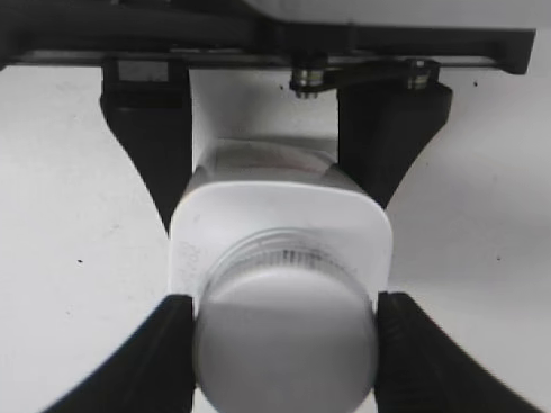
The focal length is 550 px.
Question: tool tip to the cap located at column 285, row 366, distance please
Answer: 0.009 meters

